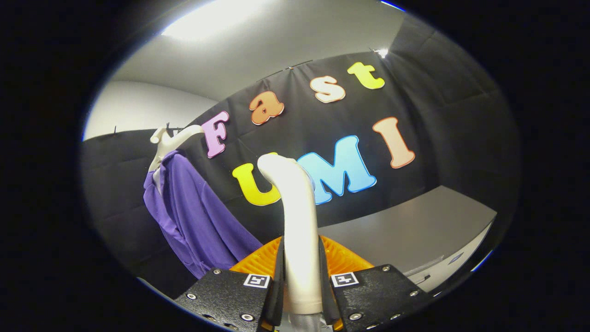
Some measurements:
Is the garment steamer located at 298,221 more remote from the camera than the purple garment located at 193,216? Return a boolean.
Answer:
False
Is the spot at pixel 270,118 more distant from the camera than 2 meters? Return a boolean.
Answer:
False
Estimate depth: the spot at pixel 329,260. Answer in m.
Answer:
0.088 meters
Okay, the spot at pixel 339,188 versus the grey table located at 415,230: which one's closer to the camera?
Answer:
The grey table located at 415,230
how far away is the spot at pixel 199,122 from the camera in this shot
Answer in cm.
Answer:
92.7 centimeters
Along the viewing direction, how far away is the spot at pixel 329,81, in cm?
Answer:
75.5 centimeters
